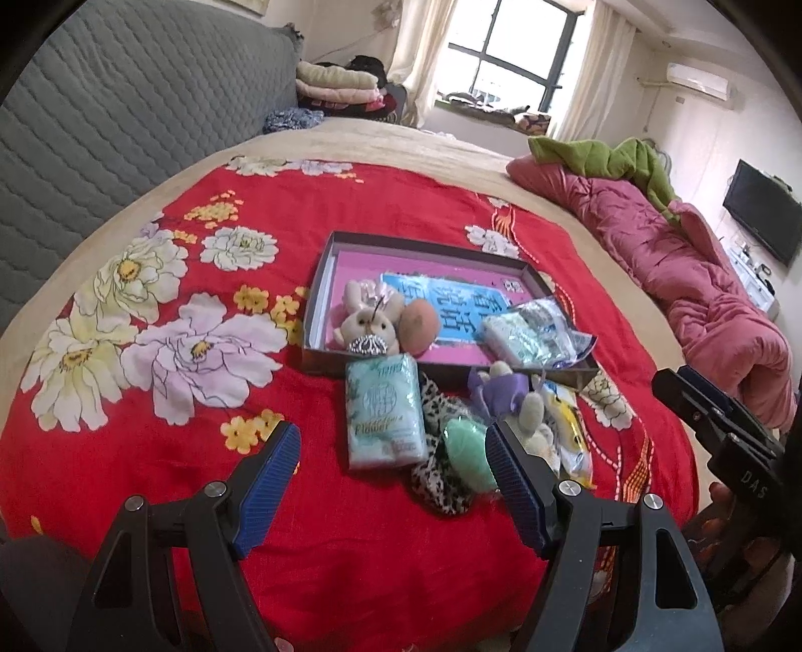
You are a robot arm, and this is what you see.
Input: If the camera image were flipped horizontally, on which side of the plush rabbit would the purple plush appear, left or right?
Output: Left.
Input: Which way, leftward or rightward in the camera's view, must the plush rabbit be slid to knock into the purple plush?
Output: Rightward.
